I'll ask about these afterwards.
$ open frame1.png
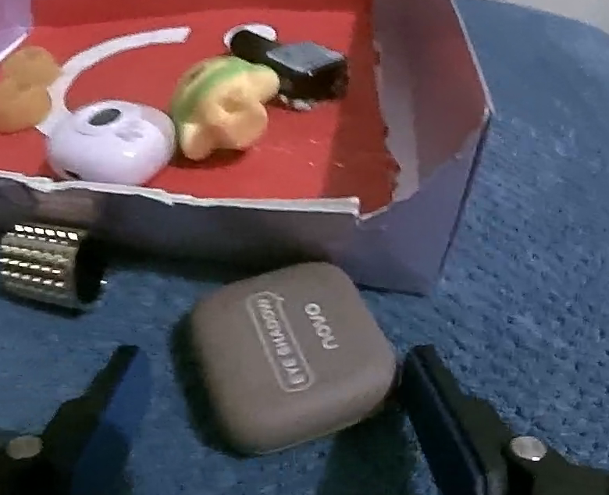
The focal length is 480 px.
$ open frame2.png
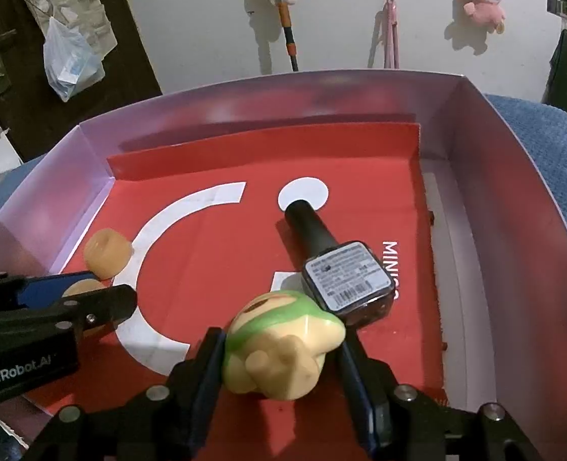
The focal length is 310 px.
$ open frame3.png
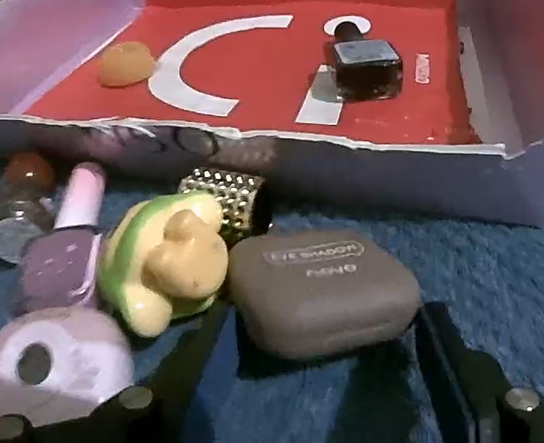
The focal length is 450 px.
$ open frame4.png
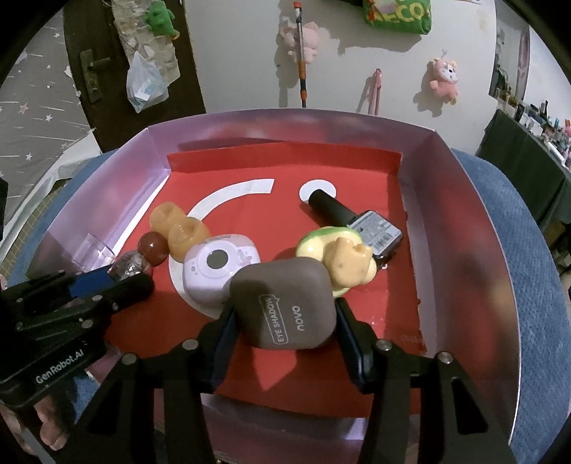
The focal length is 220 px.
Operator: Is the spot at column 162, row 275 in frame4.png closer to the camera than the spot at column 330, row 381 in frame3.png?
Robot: no
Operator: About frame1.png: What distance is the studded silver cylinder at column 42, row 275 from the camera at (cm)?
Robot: 12.8 centimetres
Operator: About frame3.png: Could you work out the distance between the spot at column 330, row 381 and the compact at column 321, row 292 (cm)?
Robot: 3.1 centimetres
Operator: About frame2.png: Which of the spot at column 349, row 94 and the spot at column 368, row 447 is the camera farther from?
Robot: the spot at column 349, row 94
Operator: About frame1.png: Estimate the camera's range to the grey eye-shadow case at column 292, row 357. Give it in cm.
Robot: 11.6 centimetres
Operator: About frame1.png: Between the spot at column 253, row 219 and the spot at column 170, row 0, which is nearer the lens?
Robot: the spot at column 253, row 219
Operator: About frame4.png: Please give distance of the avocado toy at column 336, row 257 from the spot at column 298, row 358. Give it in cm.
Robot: 6.0 centimetres
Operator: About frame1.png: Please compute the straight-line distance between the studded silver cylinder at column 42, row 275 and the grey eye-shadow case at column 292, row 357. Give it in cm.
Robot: 7.9 centimetres
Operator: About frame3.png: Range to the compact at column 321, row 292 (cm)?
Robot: 11.7 centimetres
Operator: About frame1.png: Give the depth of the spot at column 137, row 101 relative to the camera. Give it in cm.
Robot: 23.0 centimetres
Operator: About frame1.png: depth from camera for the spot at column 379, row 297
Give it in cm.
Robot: 15.1 centimetres
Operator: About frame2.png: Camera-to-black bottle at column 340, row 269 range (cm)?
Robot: 12.9 centimetres
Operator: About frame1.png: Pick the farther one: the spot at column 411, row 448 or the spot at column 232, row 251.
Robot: the spot at column 232, row 251
